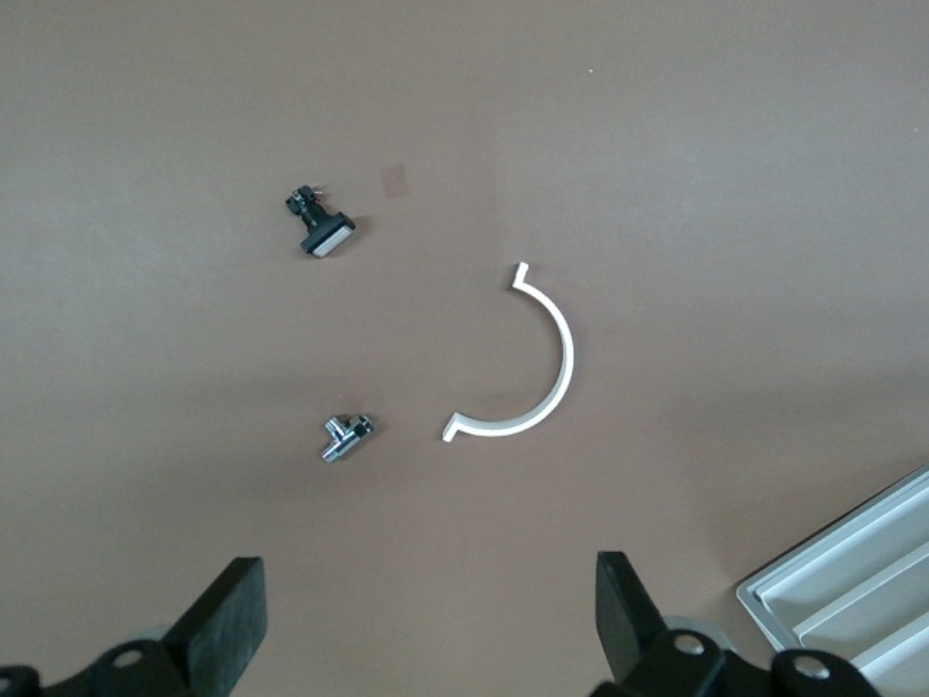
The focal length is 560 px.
Input: Relative to my fingertips, how far to the side is the white C-shaped strip near (568, 355)? (in cm)
Output: Right: 10.8 cm
Input: Measure how far the white C-shaped strip near (568, 355) sits above or below the gripper's centerline in the wrist view. (in cm)
Output: Up: 2.7 cm
Input: In gripper-forward terms, how far away is the white C-shaped strip near (568, 355) from the tips? (in cm)
Output: 39.6 cm
